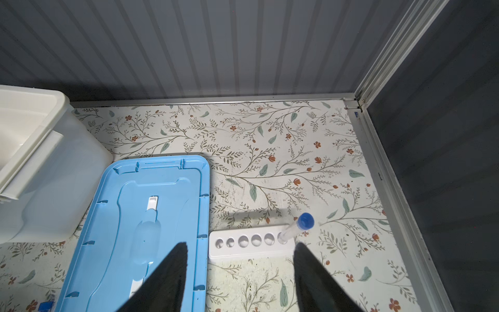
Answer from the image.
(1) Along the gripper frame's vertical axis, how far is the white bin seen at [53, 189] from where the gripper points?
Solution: 10.0 cm down
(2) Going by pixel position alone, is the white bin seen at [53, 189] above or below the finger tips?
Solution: above
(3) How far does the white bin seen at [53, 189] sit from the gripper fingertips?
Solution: 37.9 cm
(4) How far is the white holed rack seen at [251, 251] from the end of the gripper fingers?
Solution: 21.4 cm
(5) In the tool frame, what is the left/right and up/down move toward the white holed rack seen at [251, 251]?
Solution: 2.0 cm right, then 17.4 cm down
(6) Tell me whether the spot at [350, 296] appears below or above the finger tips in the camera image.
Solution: below
